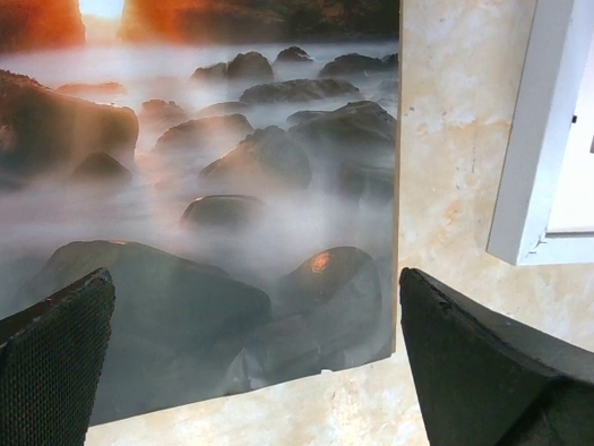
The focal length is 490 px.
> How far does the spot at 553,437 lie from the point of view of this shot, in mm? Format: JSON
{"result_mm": 76}
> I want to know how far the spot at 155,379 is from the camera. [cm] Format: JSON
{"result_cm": 26.5}
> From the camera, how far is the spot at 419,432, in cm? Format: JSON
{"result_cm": 35.6}
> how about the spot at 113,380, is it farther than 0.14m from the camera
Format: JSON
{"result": true}
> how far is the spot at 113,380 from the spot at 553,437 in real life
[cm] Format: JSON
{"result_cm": 23.3}
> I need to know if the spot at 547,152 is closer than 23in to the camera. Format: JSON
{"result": true}
